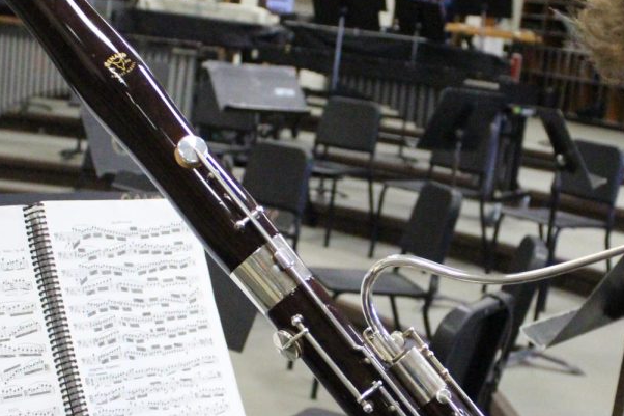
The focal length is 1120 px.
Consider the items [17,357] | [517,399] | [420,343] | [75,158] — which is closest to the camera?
[420,343]

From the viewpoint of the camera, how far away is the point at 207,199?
139cm

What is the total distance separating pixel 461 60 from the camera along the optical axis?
9.24 metres

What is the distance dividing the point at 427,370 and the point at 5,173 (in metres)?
6.38

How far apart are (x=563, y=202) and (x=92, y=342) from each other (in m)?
6.20

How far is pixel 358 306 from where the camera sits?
518 centimetres

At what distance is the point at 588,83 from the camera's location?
13.7 metres

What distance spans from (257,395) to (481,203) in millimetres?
2375

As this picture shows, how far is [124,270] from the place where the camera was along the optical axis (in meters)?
1.91

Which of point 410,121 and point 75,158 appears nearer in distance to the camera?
point 75,158

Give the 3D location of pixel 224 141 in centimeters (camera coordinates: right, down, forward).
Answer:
(-65, -49, 849)

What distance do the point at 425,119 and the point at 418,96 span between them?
189mm

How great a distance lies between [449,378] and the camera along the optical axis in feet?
4.33

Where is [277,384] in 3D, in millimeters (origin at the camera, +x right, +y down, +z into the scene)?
(-139, 707, 4477)

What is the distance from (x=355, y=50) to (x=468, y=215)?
7.97 ft

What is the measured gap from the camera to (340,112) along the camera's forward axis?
6.97 metres

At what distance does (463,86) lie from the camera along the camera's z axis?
8.70 m

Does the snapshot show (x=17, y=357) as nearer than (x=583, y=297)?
Yes

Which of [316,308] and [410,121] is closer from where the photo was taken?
[316,308]

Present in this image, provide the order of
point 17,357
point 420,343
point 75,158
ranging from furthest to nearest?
point 75,158
point 17,357
point 420,343

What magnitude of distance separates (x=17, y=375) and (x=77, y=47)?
524 millimetres

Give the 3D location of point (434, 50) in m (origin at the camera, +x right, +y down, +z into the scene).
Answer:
(1.02, -1.30, 9.32)

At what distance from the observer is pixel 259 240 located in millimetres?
1379
